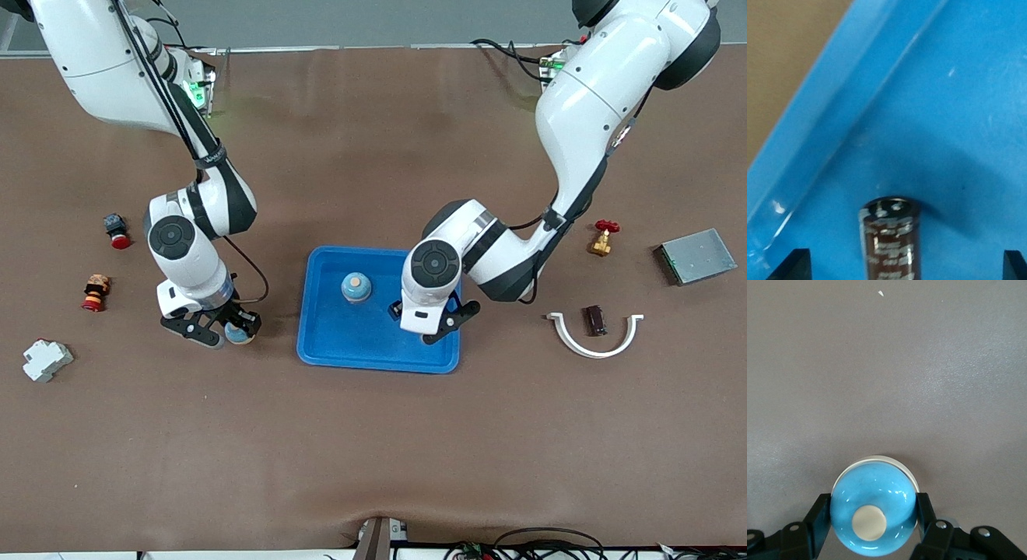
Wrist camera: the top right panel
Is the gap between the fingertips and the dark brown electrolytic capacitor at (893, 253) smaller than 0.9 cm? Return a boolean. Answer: False
